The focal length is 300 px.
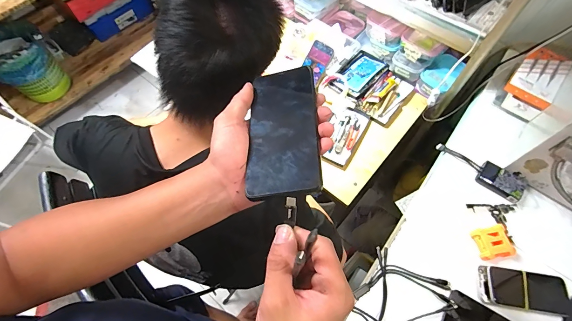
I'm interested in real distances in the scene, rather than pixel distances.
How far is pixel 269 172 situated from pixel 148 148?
0.307 m

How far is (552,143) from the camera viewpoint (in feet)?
1.874

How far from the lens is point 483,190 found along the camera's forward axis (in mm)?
690

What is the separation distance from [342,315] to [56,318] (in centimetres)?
28.1

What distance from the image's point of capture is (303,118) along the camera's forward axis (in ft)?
1.004

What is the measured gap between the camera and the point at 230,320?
1.058m

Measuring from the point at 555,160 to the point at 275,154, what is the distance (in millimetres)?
622

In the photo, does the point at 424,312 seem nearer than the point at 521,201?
Yes

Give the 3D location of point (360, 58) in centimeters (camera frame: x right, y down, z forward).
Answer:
(24.7, -33.6, 98.0)

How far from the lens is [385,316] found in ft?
1.924

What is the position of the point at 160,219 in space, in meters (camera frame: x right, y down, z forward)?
(-0.126, 0.059, 0.298)

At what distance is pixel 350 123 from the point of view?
88.7cm

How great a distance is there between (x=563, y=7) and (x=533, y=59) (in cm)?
18.6

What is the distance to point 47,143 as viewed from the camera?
160.4cm

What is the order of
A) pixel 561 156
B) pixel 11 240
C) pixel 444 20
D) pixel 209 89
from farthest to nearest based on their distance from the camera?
pixel 444 20 → pixel 561 156 → pixel 209 89 → pixel 11 240

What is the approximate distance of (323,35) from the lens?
965mm

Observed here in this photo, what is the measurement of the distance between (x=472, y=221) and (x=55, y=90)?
1.888 metres

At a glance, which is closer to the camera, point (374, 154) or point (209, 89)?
point (209, 89)

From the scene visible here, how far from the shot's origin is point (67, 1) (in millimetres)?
1549

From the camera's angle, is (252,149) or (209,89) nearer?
(252,149)

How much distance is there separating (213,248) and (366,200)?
100.9 cm

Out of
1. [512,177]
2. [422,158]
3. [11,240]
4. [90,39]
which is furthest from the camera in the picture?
[90,39]

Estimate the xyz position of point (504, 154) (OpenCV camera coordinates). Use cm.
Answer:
(54.4, -1.4, 73.8)
